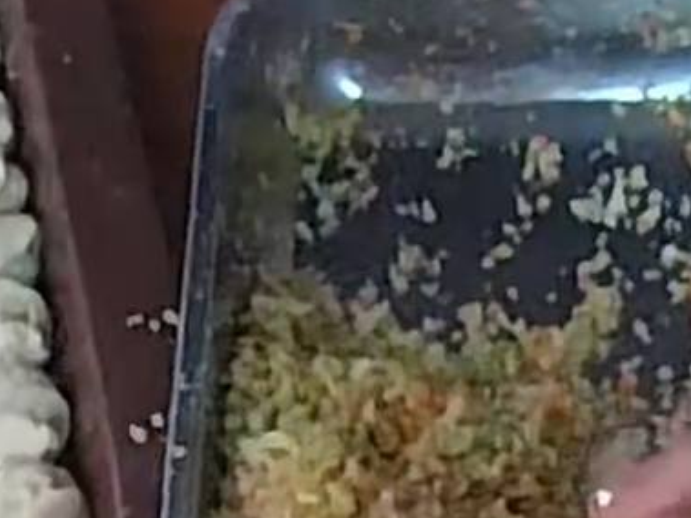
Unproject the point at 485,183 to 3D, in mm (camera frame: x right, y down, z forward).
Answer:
(40, -21, 419)

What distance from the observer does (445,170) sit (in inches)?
16.63

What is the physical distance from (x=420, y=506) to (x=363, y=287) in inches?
3.58

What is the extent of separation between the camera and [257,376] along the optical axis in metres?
0.357

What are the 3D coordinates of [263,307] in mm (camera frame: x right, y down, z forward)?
(-21, 13, 380)

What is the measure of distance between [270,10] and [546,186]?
0.092 meters

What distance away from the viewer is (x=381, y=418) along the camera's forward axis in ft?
1.128

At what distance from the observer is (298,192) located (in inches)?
16.45

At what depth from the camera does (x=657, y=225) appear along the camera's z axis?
40.9 cm

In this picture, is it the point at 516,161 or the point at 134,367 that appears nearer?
the point at 134,367

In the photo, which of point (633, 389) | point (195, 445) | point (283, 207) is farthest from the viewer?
point (283, 207)

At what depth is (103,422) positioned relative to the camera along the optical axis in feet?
1.165

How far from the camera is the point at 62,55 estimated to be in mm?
420

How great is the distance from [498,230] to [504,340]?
38 mm

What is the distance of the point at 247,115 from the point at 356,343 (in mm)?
73

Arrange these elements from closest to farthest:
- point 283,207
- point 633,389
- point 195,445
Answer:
point 195,445 → point 633,389 → point 283,207

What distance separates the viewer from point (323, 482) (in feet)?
1.045

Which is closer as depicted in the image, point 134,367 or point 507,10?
point 134,367

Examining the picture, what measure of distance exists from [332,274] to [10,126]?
3.99 inches

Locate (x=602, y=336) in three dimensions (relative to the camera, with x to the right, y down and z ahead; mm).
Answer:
(68, 21, 387)

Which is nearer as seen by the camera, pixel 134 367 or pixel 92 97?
pixel 134 367

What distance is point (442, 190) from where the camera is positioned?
1.373 feet

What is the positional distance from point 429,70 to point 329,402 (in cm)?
12.4
